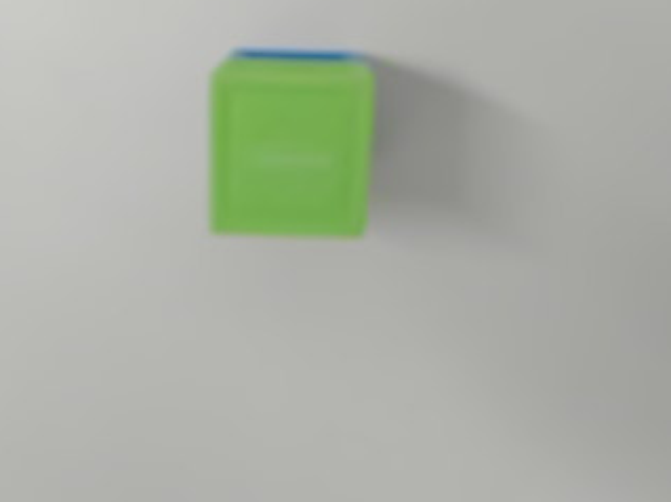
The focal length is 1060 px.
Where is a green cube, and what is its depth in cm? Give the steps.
Position in the image: (293, 112)
Edges: (213, 144), (371, 144)
Size in the image = 371 - 213 = 158 px
Physical size: about 5.3 cm
Depth = focal length * physical size / size in the image = 1060 * 5.3 / 158 = 35.6 cm
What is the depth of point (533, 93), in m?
0.455
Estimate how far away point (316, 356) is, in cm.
48.6
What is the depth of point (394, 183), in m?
0.465
